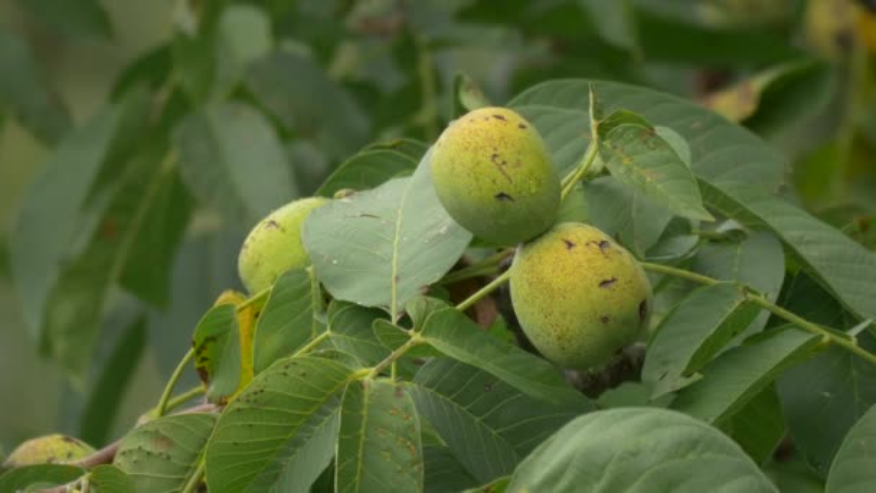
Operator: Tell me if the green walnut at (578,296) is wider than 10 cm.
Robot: no
